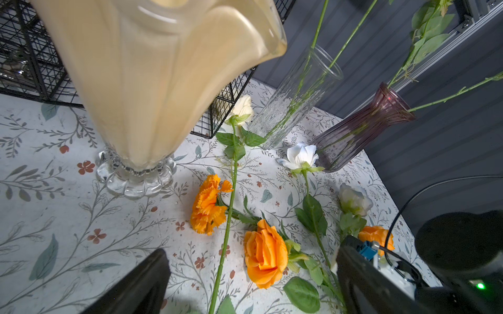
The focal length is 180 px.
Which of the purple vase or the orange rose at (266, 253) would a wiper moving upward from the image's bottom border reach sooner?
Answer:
the orange rose
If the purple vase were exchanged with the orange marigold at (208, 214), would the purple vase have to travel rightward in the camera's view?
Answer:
no
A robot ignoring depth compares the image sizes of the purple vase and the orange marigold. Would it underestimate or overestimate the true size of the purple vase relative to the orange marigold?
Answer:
underestimate
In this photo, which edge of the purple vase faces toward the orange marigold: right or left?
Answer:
left
